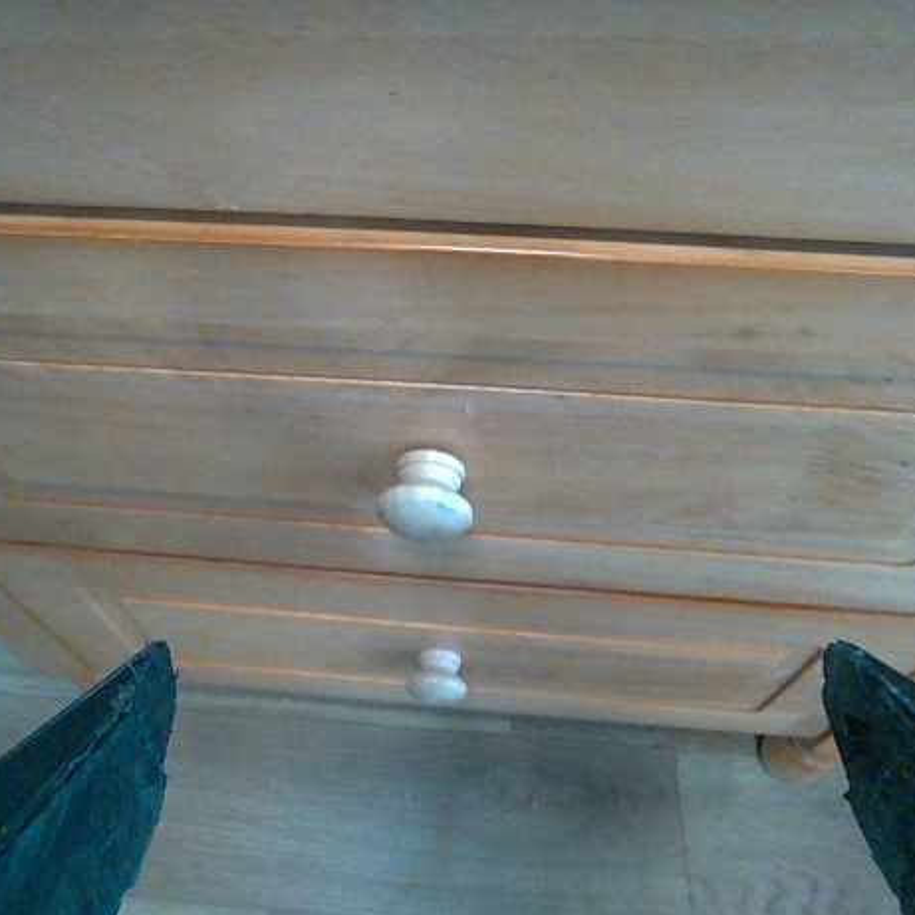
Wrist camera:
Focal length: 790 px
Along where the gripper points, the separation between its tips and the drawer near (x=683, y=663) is 16.0cm.
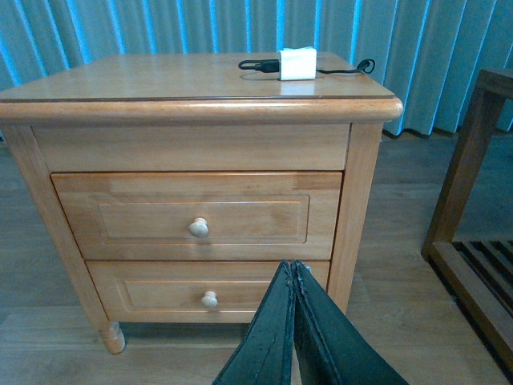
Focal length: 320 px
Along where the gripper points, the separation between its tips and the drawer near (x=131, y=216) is 28.2cm.
